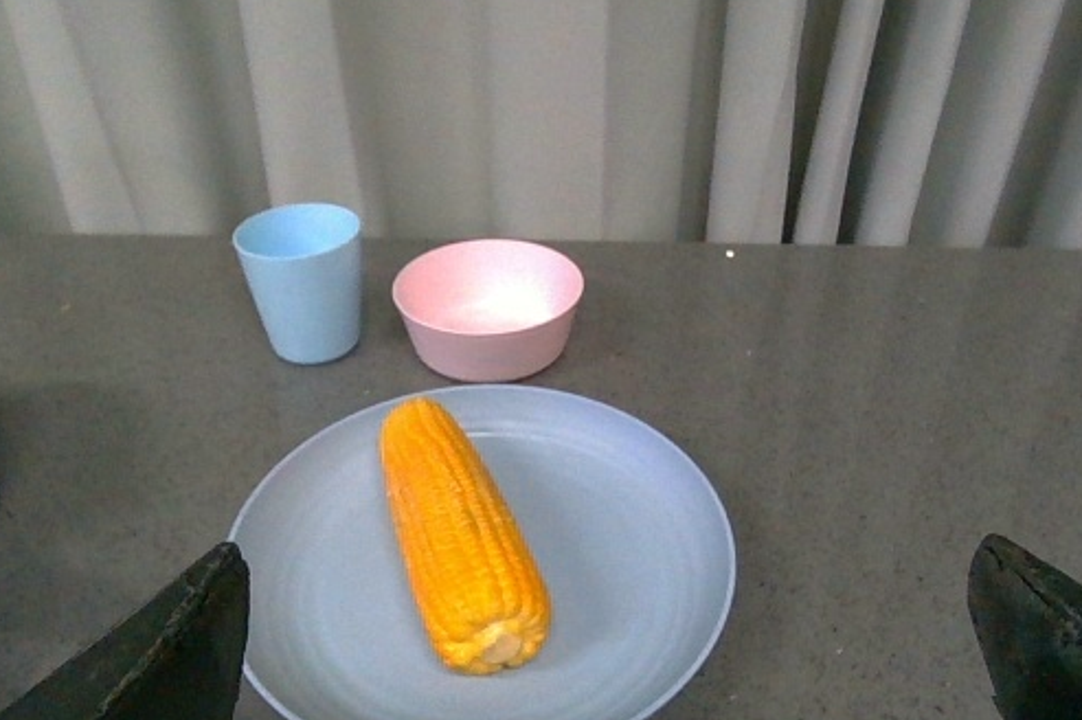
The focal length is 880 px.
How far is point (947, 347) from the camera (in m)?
0.58
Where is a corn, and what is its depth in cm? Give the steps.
Position in the image: (472, 571)
Edges: (404, 558), (509, 513)
Size in the image = √((509 − 404)² + (558 − 513)²) = 114 px
Actual size ≈ 4.8 cm
Depth = focal length × actual size / size in the image = 880 × 4.8 / 114 = 37.1 cm
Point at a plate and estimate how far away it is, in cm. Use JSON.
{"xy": [617, 512], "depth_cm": 43.7}
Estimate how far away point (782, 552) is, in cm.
42.3
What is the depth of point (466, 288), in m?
0.59
